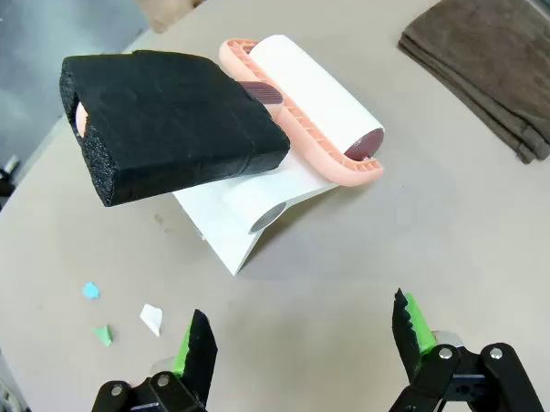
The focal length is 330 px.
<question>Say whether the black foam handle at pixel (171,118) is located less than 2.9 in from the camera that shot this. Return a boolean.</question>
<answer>False</answer>
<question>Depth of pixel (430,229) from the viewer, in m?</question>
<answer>0.224 m</answer>
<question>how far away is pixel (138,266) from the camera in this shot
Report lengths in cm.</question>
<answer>26.0 cm</answer>
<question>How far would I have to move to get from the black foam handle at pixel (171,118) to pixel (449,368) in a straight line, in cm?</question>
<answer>12.7 cm</answer>
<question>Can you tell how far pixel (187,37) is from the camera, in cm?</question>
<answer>29.5 cm</answer>
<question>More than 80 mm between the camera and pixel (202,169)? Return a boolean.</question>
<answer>True</answer>
